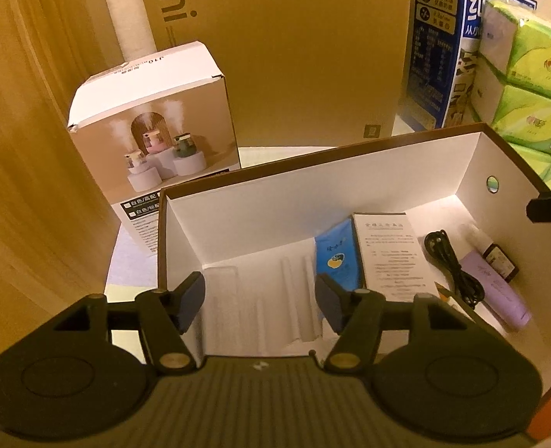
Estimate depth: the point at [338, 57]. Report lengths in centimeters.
29.6 centimeters
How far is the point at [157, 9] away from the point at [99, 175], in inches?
8.3 inches
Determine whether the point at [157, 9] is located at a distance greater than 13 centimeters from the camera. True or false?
true
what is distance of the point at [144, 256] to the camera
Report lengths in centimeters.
31.1 centimeters
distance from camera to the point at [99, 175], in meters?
0.210 meters
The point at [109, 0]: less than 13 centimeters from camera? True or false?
false
